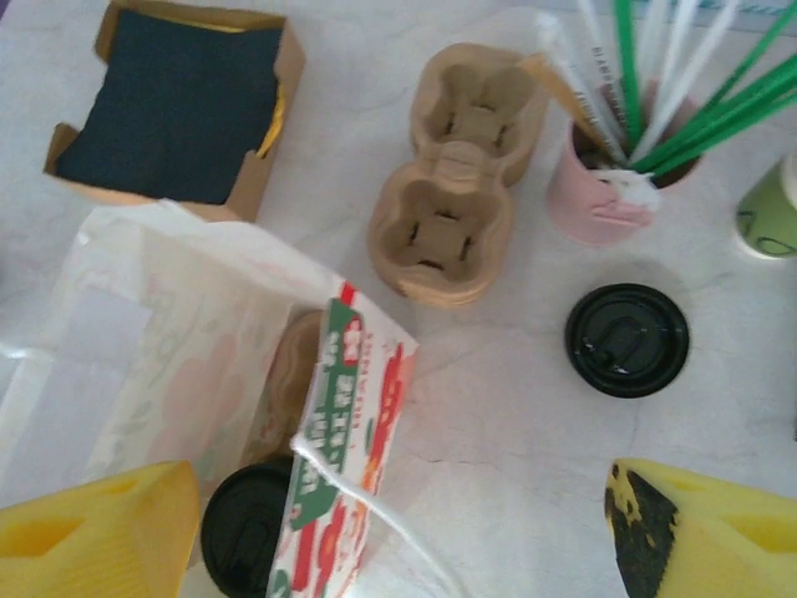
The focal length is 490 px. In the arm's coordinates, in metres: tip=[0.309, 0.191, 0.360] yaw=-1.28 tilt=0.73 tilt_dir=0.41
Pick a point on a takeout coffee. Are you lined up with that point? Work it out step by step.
Takeout coffee: at (245, 535)
Spot straight below the gripper: (442, 444)
Offset right in the picture ≈ -0.123 m
Offset up in the picture ≈ -0.053 m
Picture right, in the arm's axes = (cos(yaw), sin(yaw)) = (cos(-1.28), sin(-1.28)) = (0.287, -0.958)
Picture up, in the arm's axes = (-sin(yaw), cos(yaw)) = (0.958, 0.287)
Move = offset right · picture right + offset up · picture up = -0.123 · (0.287, -0.958) + (-0.053) · (0.958, 0.287) = (-0.086, 0.103) m
Target = tip + move = (0.309, 0.191) + (-0.086, 0.103) = (0.223, 0.294) m
Distance to move = √((-0.086)² + 0.103²) = 0.134 m
Lined up (within 0.02 m)? 0.134 ≥ 0.02, so no
